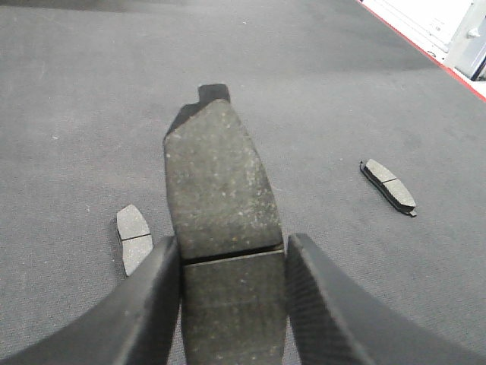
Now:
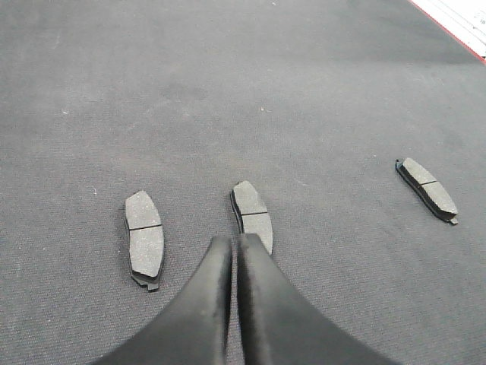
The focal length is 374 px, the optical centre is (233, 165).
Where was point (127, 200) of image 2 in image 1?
[118, 214]
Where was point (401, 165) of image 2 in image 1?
[364, 166]
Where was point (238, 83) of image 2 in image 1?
hidden
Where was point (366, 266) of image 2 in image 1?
[335, 258]
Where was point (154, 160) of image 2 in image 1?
[140, 176]
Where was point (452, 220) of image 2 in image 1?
[411, 212]
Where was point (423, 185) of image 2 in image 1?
[384, 183]
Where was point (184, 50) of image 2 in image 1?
[162, 72]
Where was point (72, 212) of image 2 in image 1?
[68, 228]
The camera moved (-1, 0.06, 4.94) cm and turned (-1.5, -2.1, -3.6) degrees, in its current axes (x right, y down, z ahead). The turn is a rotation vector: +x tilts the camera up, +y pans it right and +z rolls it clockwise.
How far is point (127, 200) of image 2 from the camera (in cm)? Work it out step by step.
Match in image 1: (118, 214)
Lens distortion: small
Without the rotation = (118, 214) rotated by (1.5, 2.1, 3.6) degrees = (131, 197)
Shift in x = 131 - 127 = 4 px, too small to triangulate
Estimated depth ~ 39.8 cm
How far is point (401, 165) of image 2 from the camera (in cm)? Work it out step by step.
Match in image 1: (364, 166)
Lens distortion: small
Without the rotation = (364, 166) rotated by (1.5, 2.1, 3.6) degrees = (380, 165)
Shift in x = 380 - 401 = -21 px
Pixels from centre = 380 - 233 = 147 px
Depth = (focal length * move right - pixels from centre * move ahead) / shift = (374 * (-1) - 147 * 4.94) / (-21) = (-374 - 726.18) / (-21) = -1100.18 / (-21) = 52.4 cm
